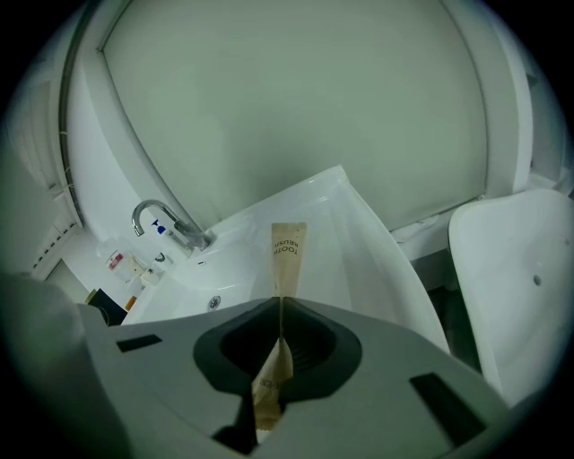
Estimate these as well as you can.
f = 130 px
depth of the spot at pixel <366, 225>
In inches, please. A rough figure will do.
7 inches

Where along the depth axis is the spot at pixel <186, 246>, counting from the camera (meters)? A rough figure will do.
0.49 meters

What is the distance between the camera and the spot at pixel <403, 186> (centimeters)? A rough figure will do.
41 centimeters

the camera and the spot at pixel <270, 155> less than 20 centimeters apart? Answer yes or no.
no

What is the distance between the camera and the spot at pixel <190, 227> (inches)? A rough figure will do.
16 inches

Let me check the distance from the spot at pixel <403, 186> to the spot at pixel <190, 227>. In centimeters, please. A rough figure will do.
78 centimeters

